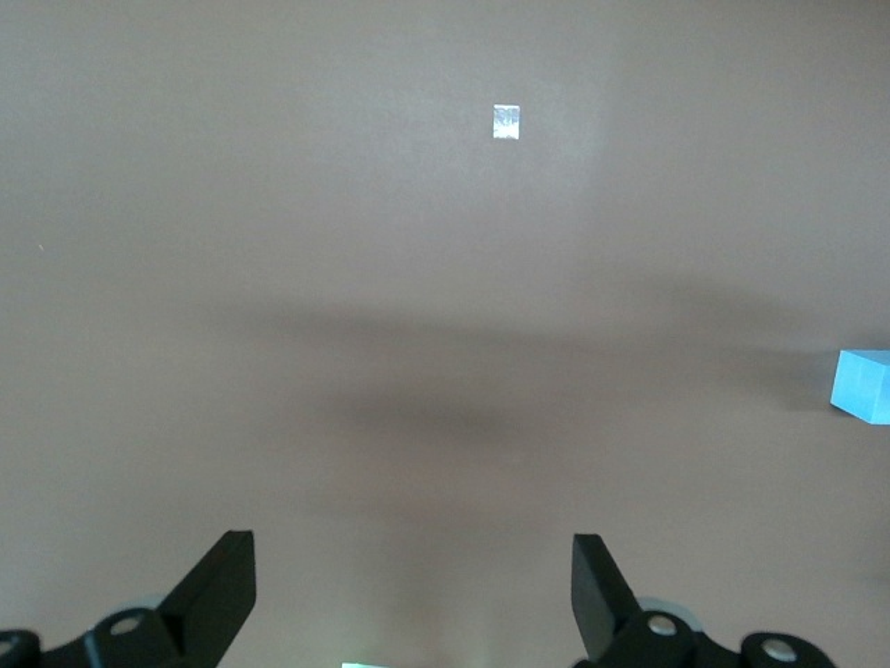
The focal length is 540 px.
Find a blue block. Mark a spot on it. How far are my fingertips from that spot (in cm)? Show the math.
Where the fingertips would meet: pixel (415, 544), depth ≈ 16.4 cm
Blue block: pixel (862, 386), depth ≈ 53.7 cm
Forward = object depth - fingertip depth = 53.7 - 16.4 = 37.3 cm
Right of the fingertips ≈ 42.7 cm
Down from the fingertips ≈ -1.6 cm
Straight-line distance = √(forward² + right² + down²) = √(37.3² + 42.7² + (-1.6)²) = 56.7 cm
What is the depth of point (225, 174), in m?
0.514
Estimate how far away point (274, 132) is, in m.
0.505
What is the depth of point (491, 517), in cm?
61.4
